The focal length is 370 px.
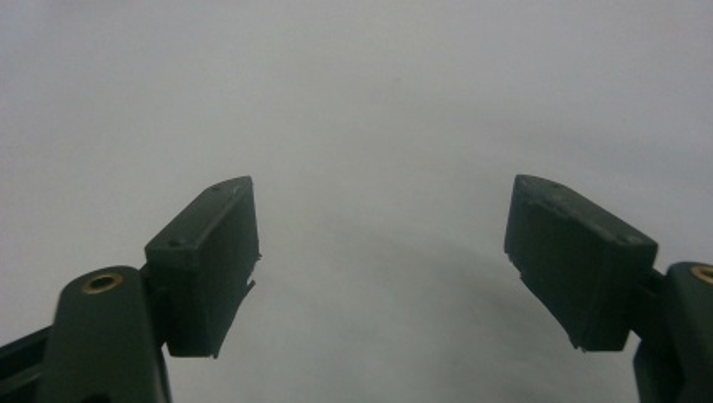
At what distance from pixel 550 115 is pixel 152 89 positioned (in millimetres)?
197

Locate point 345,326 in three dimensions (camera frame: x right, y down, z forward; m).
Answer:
(-0.003, 0.042, 0.122)

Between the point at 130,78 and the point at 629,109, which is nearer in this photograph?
the point at 629,109

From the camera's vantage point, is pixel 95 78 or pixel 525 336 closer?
pixel 525 336

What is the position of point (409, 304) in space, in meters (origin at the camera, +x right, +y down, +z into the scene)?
(0.018, 0.035, 0.122)

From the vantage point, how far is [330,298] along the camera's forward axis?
128 mm

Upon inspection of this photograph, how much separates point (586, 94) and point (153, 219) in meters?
0.189

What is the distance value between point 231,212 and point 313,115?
0.313 ft

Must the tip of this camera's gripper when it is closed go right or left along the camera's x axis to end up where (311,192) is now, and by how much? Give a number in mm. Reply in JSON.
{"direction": "left", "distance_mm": 27}

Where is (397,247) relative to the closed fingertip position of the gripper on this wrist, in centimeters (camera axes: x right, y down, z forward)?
(0.6, 1.0, 2.0)

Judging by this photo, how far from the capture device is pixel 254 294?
0.434 ft

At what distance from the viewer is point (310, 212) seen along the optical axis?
0.145 metres

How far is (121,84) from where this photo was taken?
20.2 cm

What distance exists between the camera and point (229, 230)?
8.3cm

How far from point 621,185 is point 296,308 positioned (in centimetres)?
12.4

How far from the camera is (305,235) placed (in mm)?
140

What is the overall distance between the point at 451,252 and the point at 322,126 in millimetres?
80

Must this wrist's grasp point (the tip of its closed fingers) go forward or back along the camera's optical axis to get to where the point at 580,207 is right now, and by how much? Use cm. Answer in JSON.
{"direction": "back", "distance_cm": 3.2}

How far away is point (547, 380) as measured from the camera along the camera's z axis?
0.106m

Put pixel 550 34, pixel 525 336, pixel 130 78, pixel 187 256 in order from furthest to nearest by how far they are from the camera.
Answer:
pixel 130 78
pixel 550 34
pixel 525 336
pixel 187 256

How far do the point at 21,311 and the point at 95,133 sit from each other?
89mm

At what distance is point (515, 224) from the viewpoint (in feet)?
0.312

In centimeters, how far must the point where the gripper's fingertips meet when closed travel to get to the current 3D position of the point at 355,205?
3.2

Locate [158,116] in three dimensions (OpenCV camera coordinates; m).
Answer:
(-0.100, -0.043, 0.185)

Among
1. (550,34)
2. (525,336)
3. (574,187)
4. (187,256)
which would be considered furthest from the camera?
(550,34)

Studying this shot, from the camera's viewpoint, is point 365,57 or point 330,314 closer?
point 330,314

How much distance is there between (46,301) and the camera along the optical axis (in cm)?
14.5
